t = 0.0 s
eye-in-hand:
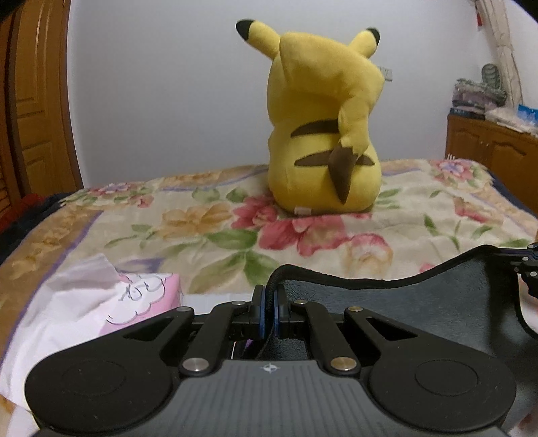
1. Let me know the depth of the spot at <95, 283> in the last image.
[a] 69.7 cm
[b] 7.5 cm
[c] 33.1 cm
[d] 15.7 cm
d
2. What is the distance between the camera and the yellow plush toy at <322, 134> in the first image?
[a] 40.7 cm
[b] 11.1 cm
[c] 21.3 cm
a
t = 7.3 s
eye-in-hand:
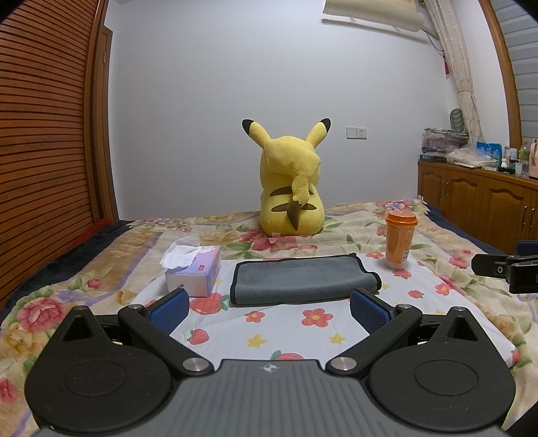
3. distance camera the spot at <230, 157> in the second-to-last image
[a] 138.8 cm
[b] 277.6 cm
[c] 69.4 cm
a
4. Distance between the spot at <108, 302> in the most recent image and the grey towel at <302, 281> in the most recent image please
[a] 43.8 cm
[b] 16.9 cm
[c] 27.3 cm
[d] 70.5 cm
a
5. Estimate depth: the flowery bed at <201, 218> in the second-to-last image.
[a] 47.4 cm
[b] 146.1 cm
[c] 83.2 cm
a
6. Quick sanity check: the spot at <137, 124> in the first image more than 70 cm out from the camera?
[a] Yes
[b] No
a
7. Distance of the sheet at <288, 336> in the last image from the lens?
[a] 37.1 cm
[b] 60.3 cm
a
